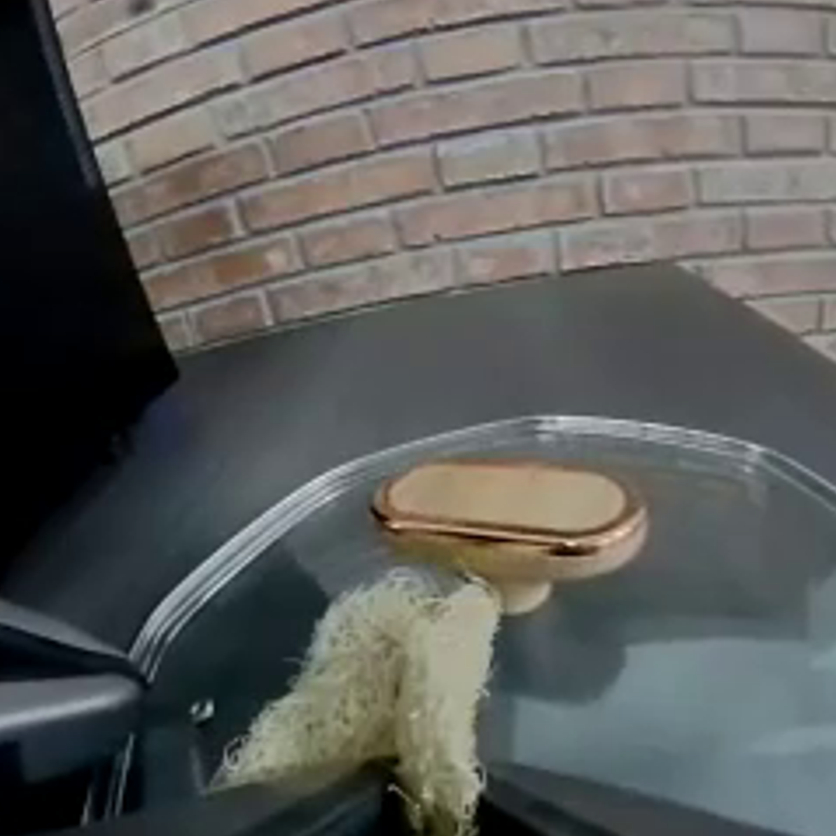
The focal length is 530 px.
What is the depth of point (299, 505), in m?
0.29
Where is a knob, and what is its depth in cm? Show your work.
Location: (508, 519)
Endpoints: (383, 536), (645, 536)
Apparent size = 645 − 383 = 262 px
Real size ≈ 6.6 cm
Distance from the camera = focal length × real size / apparent size = 530 × 6.6 / 262 = 13.4 cm
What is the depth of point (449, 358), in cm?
43.9
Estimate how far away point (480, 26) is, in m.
0.46
